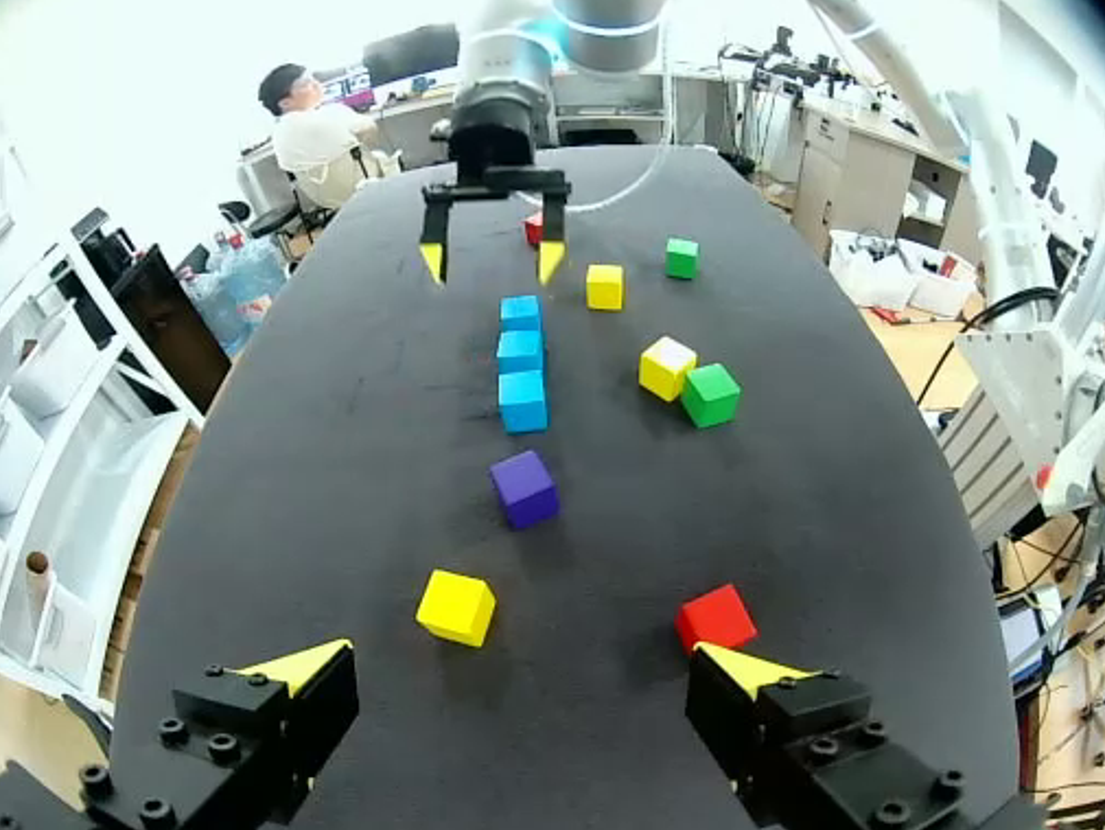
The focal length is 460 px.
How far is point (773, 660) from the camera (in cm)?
21.4
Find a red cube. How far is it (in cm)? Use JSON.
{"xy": [718, 618], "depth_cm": 20.7}
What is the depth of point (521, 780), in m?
0.200
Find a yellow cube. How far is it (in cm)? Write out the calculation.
Pixel: (458, 605)
Edge pixels: (448, 641), (464, 577)
Apparent size = √((464 - 448)² + (641 - 577)²) = 66 px
Physical size ≈ 3.5 cm
Distance from the camera = focal length · physical size / apparent size = 460 · 3.5 / 66 = 24.4 cm
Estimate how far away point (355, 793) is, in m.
0.201
